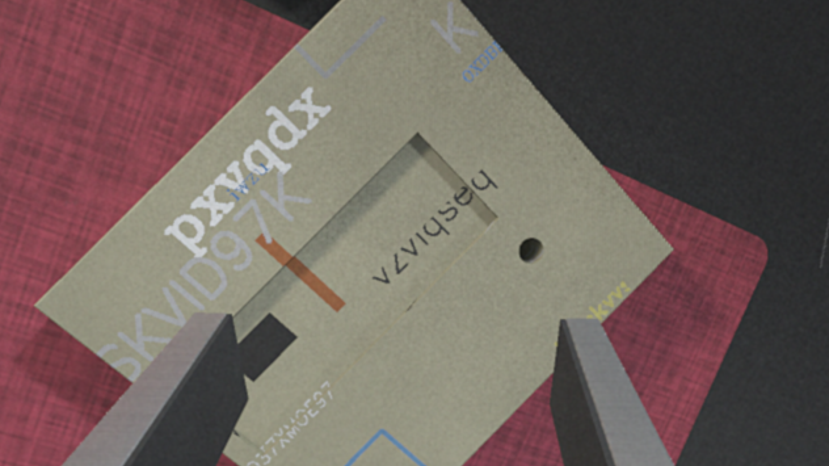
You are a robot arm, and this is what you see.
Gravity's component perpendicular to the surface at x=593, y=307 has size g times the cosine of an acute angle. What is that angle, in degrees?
0
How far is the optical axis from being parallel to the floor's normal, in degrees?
8
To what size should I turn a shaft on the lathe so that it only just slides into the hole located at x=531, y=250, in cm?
0.8
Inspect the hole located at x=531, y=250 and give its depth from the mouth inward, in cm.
1.4
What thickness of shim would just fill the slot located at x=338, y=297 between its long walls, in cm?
3.5
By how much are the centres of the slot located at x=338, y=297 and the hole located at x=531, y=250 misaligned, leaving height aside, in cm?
5.9
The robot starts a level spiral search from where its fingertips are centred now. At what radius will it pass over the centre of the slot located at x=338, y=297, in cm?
1.3
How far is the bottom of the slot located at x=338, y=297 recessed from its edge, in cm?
0.3
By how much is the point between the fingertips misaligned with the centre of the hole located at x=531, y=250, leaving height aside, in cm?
4.8
